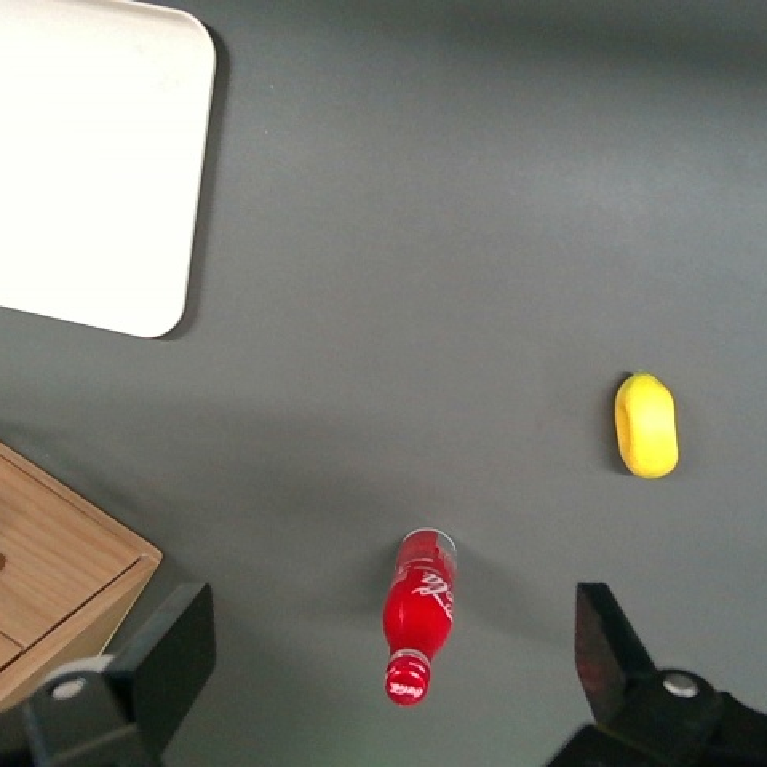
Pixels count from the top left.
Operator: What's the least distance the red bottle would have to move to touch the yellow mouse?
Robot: 6.4 in
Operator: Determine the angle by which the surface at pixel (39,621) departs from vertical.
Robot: 0 degrees
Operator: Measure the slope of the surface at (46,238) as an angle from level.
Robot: 0 degrees
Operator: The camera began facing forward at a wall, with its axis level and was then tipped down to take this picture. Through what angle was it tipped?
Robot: 77 degrees
